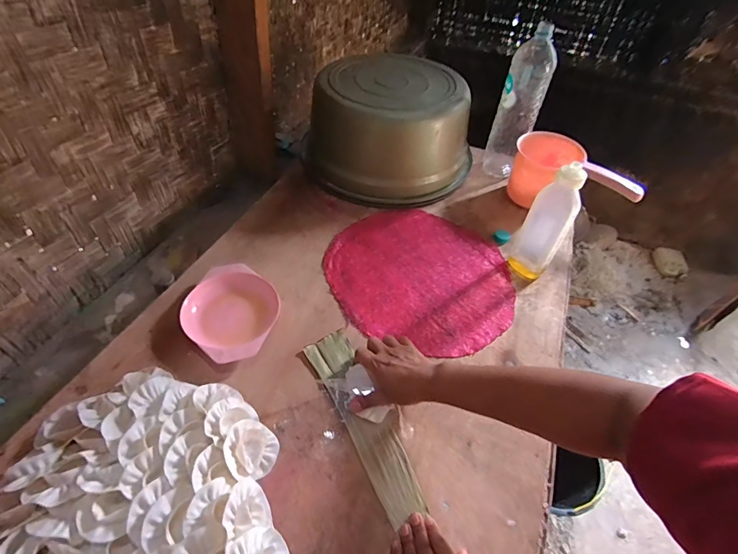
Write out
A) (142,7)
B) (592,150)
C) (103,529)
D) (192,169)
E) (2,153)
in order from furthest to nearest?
(592,150), (192,169), (142,7), (2,153), (103,529)

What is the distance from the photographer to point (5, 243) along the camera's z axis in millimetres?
593

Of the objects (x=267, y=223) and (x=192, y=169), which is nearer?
(x=267, y=223)

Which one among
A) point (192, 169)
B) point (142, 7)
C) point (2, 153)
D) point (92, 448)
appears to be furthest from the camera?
point (192, 169)

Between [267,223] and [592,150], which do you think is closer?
[267,223]

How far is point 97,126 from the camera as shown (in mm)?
656

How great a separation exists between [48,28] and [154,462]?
591mm

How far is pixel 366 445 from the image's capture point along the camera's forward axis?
0.521 m

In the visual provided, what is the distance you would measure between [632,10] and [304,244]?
176.1 centimetres

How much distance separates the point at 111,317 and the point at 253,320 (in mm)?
292

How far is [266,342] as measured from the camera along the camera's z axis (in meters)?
0.618

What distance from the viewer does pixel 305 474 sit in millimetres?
491

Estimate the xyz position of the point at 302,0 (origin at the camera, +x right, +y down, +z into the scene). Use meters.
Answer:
(-0.170, -0.706, 1.000)

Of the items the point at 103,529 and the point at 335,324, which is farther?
the point at 335,324

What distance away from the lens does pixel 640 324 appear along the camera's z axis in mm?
1963

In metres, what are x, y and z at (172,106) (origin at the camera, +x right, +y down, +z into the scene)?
(-0.389, -0.339, 0.782)

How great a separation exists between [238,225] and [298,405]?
0.414m

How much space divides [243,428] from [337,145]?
1.871ft

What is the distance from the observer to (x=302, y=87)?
1.193 m

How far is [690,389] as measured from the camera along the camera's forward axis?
0.281 m

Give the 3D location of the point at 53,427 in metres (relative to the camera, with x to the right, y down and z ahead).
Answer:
(-0.394, 0.188, 0.497)

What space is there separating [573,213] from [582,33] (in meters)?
1.566

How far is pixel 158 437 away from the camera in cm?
47.9
